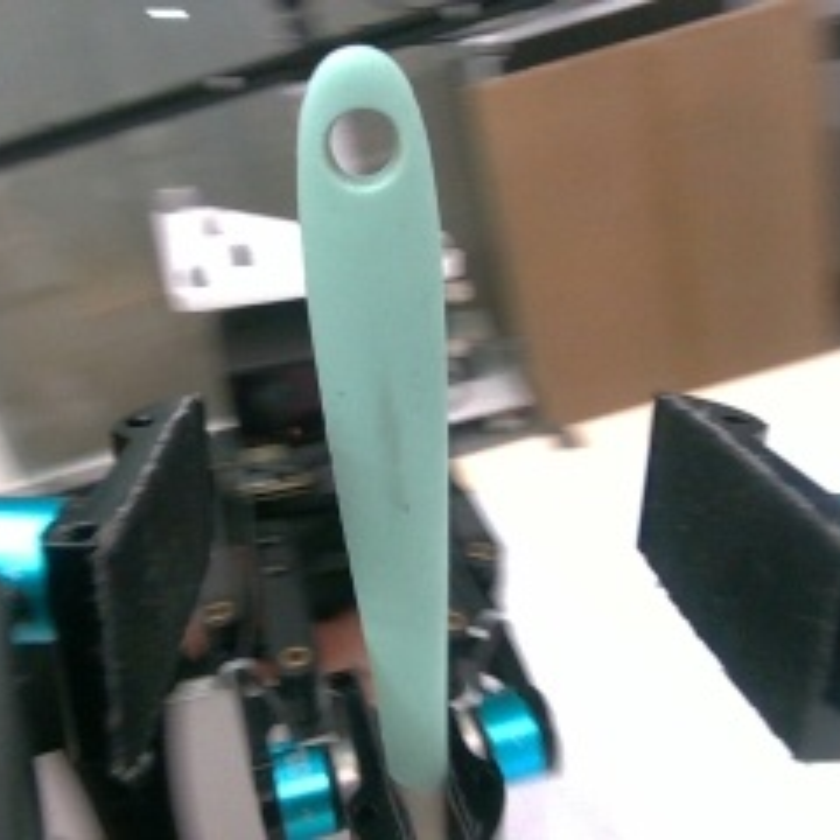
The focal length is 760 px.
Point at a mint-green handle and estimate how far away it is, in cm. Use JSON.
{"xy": [369, 218], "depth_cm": 8.8}
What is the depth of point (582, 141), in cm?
165.5
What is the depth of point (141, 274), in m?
2.368
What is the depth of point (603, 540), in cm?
43.8
